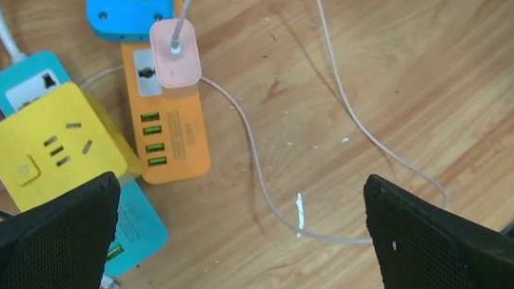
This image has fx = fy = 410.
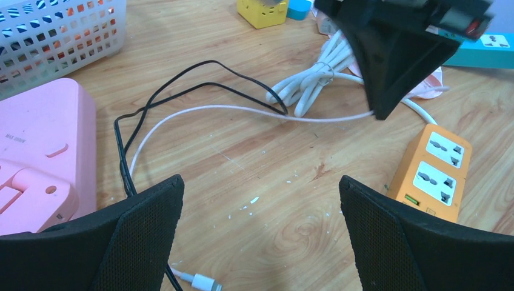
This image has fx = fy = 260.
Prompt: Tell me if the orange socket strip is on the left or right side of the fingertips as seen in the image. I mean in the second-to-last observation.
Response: Left.

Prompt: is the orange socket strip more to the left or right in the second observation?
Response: Right.

